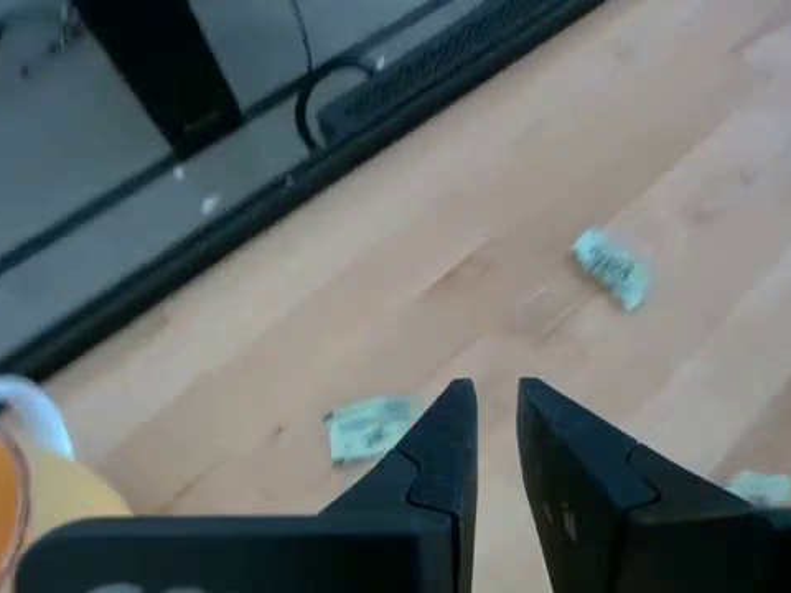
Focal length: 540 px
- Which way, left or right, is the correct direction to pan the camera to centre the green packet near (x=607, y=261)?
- right
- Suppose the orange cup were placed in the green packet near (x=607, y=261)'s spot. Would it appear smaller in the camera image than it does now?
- yes
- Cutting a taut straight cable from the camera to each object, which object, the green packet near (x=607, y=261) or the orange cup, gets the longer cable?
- the green packet
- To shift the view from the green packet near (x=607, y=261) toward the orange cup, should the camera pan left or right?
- left
